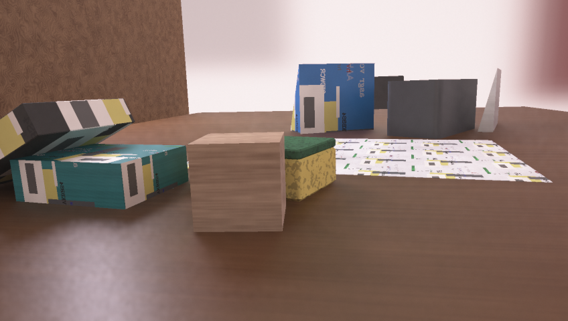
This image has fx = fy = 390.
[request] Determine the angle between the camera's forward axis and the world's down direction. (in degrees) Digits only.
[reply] 79
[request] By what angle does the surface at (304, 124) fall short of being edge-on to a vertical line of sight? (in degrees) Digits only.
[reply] 0
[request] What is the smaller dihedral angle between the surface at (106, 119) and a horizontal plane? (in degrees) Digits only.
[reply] 65
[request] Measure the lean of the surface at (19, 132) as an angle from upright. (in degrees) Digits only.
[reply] 0
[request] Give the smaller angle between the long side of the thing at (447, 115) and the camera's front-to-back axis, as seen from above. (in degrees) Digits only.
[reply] 43
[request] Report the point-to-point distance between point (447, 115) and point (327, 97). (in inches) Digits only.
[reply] 6.7
